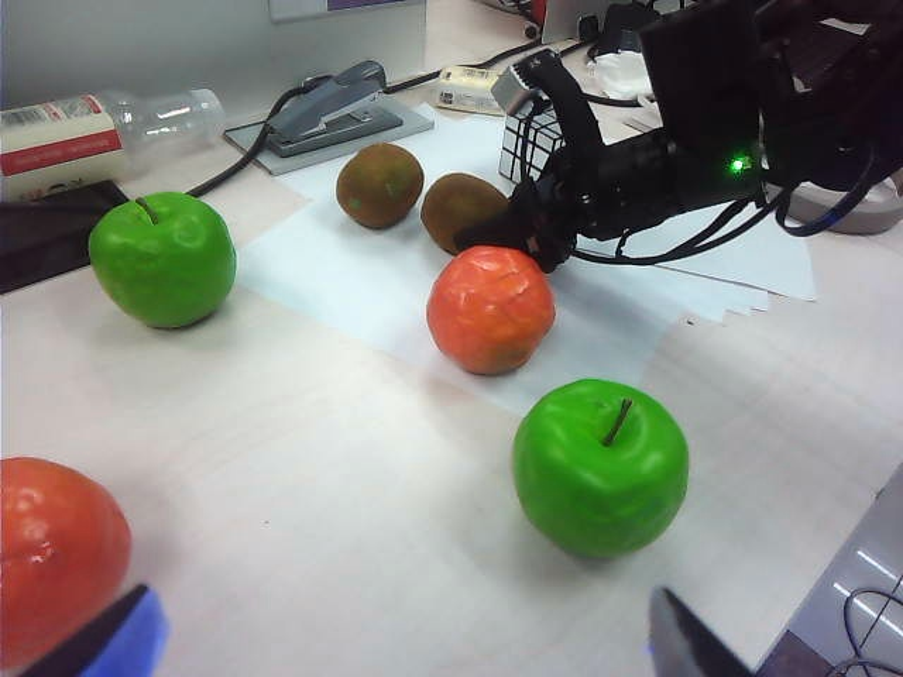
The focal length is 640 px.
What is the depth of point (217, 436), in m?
0.349
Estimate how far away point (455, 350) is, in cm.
37.1
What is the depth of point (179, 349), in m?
0.394
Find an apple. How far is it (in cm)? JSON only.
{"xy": [600, 450], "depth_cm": 28.1}
